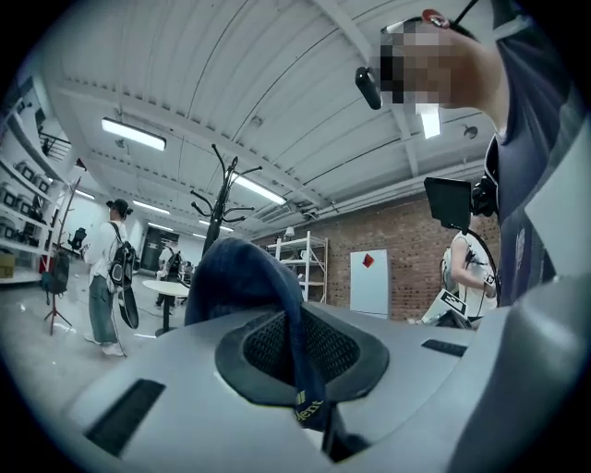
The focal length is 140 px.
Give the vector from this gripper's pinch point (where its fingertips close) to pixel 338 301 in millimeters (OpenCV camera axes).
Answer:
(870, 1328, 2529)

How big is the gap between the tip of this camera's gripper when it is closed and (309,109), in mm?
1948

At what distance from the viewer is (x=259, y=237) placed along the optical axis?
17.025ft

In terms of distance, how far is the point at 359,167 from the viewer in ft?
7.027

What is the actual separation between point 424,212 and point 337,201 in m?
1.850

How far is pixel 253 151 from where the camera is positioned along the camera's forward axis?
1970mm

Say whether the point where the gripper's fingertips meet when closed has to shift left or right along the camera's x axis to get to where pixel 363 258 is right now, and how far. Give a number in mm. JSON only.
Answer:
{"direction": "right", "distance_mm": 975}

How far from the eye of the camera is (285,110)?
1342mm

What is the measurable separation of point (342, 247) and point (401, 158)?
200.0cm

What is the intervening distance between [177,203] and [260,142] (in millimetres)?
3683

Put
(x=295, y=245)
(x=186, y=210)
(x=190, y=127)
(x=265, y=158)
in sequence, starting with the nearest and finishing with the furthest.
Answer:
(x=190, y=127) < (x=265, y=158) < (x=295, y=245) < (x=186, y=210)

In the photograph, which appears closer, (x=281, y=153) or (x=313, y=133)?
(x=313, y=133)

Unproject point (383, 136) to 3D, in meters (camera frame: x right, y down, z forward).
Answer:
(1.197, -1.339, 1.482)

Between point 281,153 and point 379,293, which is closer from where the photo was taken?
point 379,293

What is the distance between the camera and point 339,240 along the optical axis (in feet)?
9.795

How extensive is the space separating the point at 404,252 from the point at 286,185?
7.829ft

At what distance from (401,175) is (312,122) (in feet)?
6.168

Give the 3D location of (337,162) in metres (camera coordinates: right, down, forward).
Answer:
(0.687, -1.190, 2.093)

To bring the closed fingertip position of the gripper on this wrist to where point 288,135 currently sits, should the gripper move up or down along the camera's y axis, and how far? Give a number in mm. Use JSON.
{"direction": "up", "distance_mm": 1423}

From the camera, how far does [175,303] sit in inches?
105.08

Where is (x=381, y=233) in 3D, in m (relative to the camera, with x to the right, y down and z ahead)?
(1.590, -0.022, 2.341)

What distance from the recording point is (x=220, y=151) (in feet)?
6.146

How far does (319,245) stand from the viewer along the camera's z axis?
3.201 metres

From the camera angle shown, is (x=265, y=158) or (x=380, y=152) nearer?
(x=380, y=152)

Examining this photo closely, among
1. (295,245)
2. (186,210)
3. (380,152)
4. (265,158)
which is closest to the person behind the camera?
(380,152)

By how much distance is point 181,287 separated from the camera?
1.681 m

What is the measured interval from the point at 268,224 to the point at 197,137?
3.143 metres
